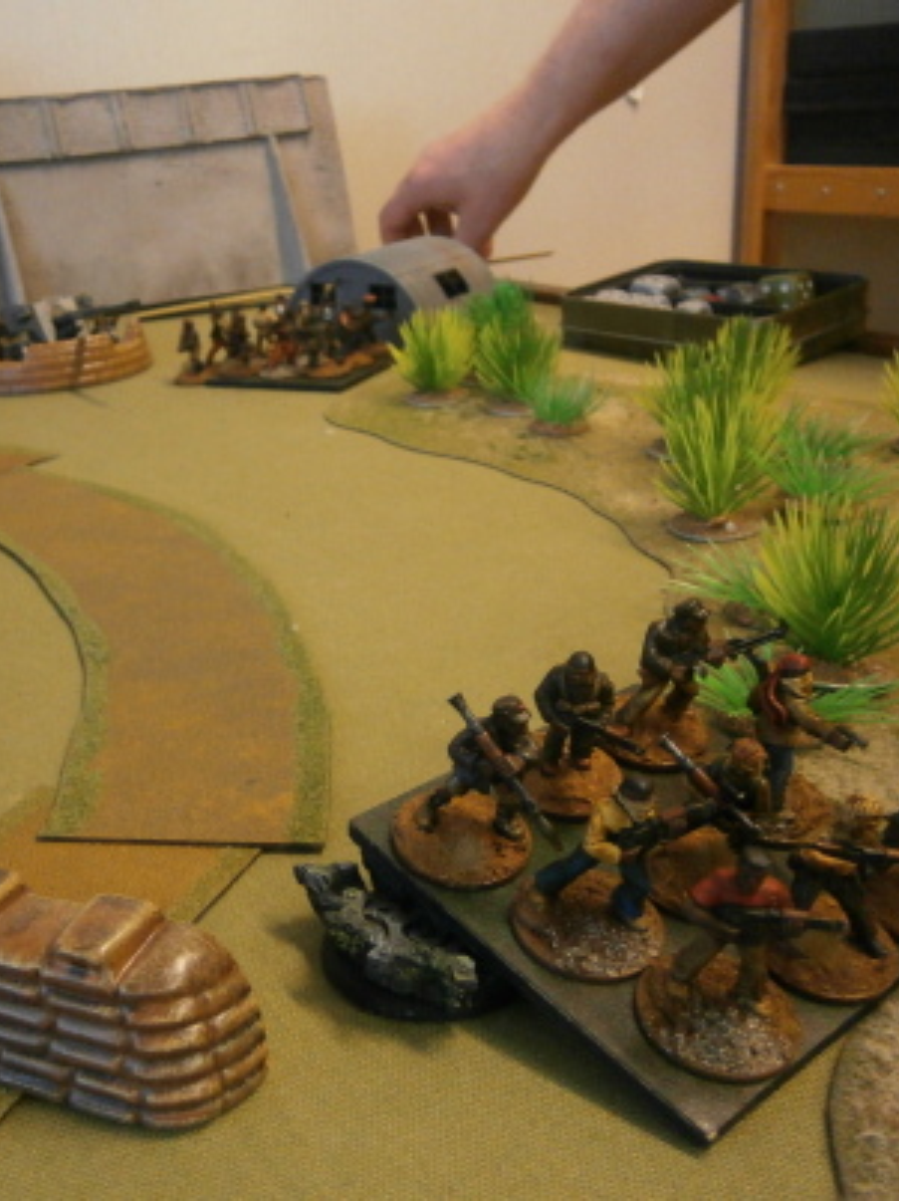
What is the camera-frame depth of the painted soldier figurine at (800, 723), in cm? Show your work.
Edge pixels: (796, 651), (781, 813)
Physical span across the view ≈ 2.9 cm
Span in the image = √((796 − 781)² + (813 − 651)²) = 163 px
Focal length ≈ 1200 px
Distance = focal length × physical span / span in the image = 1200 × 2.9 / 163 = 21.3 cm
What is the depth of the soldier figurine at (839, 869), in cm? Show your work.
Edge pixels: (859, 795), (867, 958)
Physical span across the view ≈ 2.6 cm
Span in the image = √((867 − 859)² + (958 − 795)²) = 163 px
Distance = focal length × physical span / span in the image = 1200 × 2.6 / 163 = 19.1 cm
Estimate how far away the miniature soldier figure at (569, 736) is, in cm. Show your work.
Edge pixels: (578, 650), (577, 822)
Physical span across the view ≈ 3.3 cm
Span in the image = √((578 − 577)² + (822 − 650)²) = 172 px
Distance = focal length × physical span / span in the image = 1200 × 3.3 / 172 = 23.0 cm
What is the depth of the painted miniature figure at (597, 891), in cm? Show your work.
Edge pixels: (624, 775), (624, 981)
Physical span across the view ≈ 3.3 cm
Span in the image = 981 − 775 = 206 px
Distance = focal length × physical span / span in the image = 1200 × 3.3 / 206 = 19.2 cm
